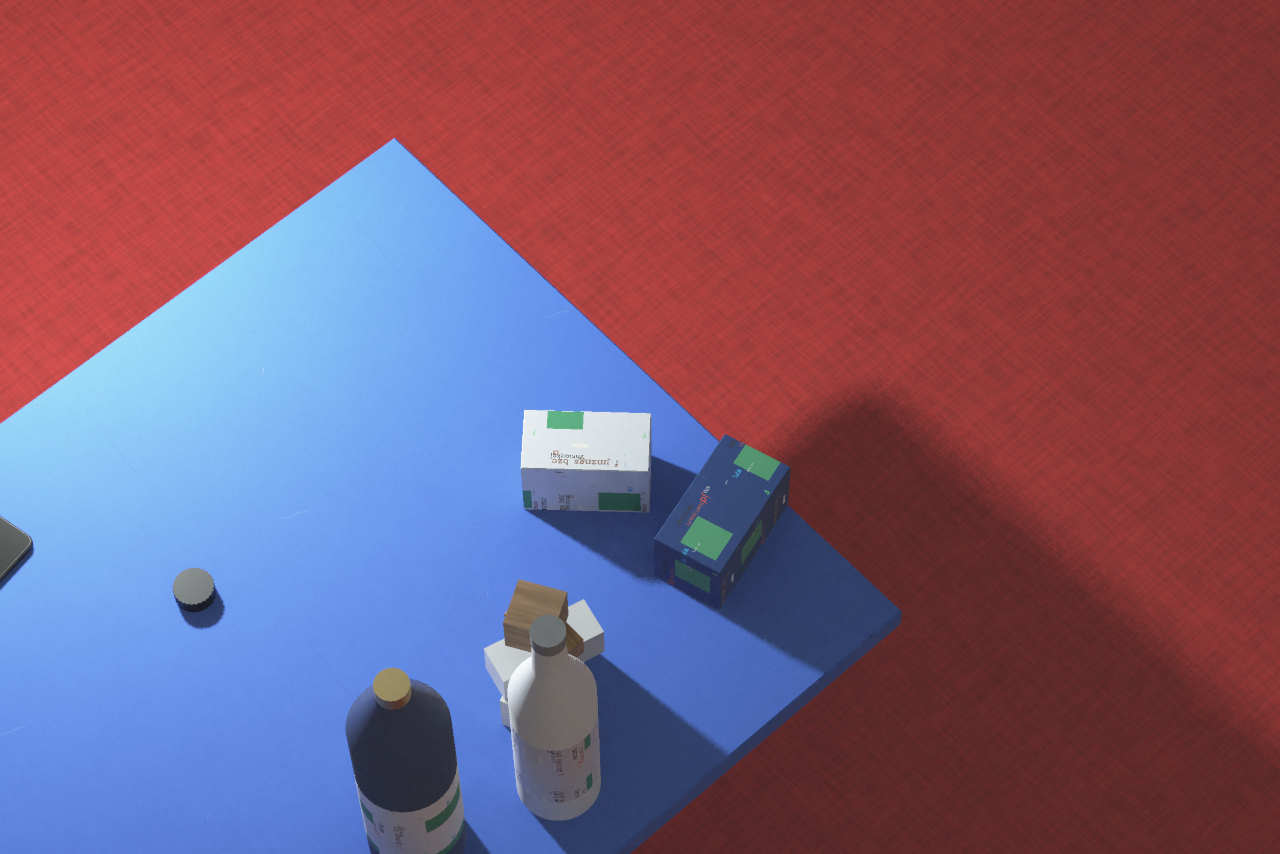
<question>Estimate the real-world distance between the block at (x=530, y=608) and the cap at (x=194, y=590). Answer in m. Leave out the unit.</question>
<answer>0.36</answer>
<question>What distance separates the box at (x=721, y=521) from the camera? Answer in m. Leave out the unit.</question>
<answer>2.95</answer>
<question>depth from camera for the cap at (x=194, y=590)
Answer in m. Leave out the unit.</question>
<answer>2.98</answer>
<question>For this image, determine the depth of the bottle at (x=406, y=767). Answer in m. Leave out the unit.</question>
<answer>2.65</answer>
<question>What depth would a depth sensor at the camera report for the block at (x=530, y=608)? Answer in m. Leave out the unit.</question>
<answer>2.81</answer>
